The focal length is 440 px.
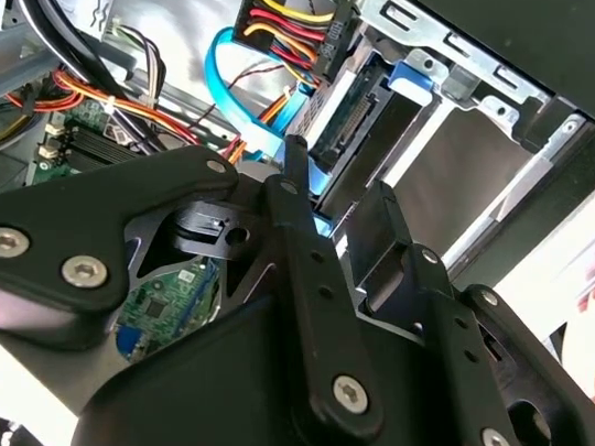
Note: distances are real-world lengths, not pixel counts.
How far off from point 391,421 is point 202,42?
291 millimetres

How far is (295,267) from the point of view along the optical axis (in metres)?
0.085

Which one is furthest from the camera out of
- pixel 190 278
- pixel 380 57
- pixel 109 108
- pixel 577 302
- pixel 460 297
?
pixel 577 302

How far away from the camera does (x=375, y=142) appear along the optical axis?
0.597ft

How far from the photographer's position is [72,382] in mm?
64

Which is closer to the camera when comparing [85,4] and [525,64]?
[525,64]

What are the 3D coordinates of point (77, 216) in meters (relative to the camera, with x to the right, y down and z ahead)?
(-0.039, -0.001, 0.077)

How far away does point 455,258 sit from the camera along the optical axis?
195 mm

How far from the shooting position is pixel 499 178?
19.4cm

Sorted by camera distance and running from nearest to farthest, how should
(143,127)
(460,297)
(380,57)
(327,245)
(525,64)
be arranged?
(327,245) → (460,297) → (525,64) → (380,57) → (143,127)

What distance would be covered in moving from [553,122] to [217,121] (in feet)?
0.781

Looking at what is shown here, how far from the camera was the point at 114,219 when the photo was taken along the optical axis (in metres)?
0.080

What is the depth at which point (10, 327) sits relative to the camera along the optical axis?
64 millimetres

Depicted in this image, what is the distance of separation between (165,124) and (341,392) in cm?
20.7

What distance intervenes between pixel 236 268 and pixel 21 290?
2.33 inches

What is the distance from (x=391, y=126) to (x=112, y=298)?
140mm

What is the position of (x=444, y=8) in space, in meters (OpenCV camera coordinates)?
(0.046, -0.067, 0.133)

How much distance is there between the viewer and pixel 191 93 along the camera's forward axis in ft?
1.060

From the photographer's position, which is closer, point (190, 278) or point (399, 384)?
point (399, 384)

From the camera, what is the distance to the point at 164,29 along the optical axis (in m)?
0.298

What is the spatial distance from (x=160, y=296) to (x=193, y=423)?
0.377m

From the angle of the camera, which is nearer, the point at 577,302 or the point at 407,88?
the point at 407,88

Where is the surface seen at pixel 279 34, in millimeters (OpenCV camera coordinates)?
(-6, -63, 143)
